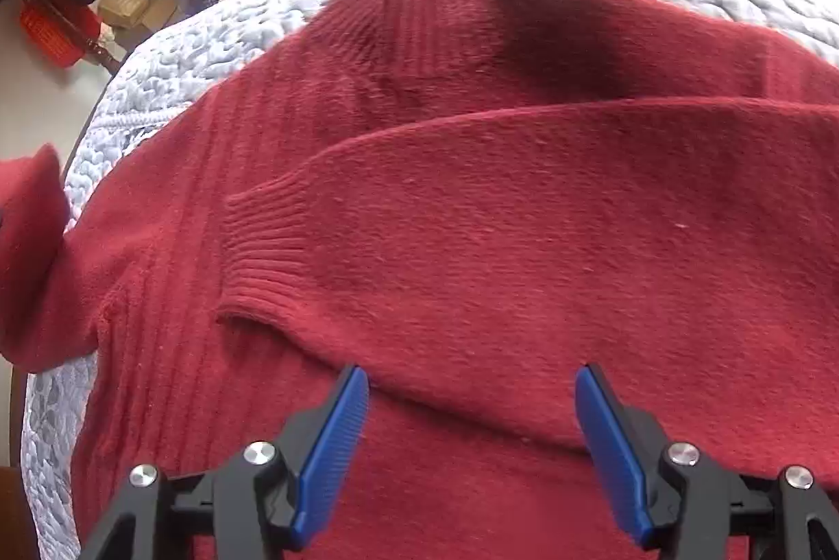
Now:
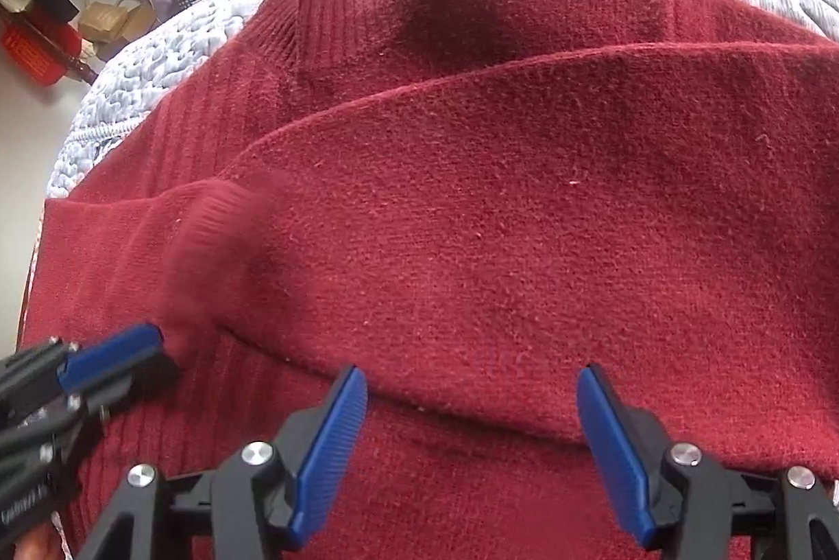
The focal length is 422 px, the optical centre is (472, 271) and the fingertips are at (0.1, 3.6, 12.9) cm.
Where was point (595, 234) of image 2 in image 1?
[697, 275]
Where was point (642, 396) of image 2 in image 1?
[731, 424]
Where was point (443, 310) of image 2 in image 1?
[551, 343]
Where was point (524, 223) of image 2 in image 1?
[632, 261]
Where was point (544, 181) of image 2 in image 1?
[652, 221]
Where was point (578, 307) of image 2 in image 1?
[680, 344]
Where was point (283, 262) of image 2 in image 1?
[367, 281]
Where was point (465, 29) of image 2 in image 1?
[576, 59]
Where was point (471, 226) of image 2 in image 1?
[580, 260]
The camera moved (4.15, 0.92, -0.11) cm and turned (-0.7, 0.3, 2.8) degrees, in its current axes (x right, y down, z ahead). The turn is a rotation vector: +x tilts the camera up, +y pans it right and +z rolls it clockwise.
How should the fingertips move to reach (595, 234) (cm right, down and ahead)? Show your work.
Match in image 1: (697, 275)
Lens distortion: too large to triangulate
Depth: about 14.7 cm
Right of the camera = (x - centre x) * depth / focal length = (595 - 472) * 14.7 / 422 = 4.3 cm
Down from the camera = (y - centre y) * depth / focal length = (234 - 271) * 14.7 / 422 = -1.3 cm
Offset = (right, down, depth) - fingertips = (4.3, -1.3, 14.7) - (0.1, 3.6, 12.9) = (4.2, -4.9, 1.8) cm
Between the fingers? no
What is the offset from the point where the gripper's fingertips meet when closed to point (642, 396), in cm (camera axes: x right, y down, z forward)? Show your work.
Match in image 1: (731, 424)
Lens distortion: too large to triangulate
Depth: about 13.1 cm
Right of the camera: about 5.8 cm
Down from the camera: about 4.3 cm
Offset = (right, down, depth) - fingertips = (5.8, 4.3, 13.1) - (0.1, 3.6, 12.9) = (5.7, 0.7, 0.2) cm
Between the fingers? no
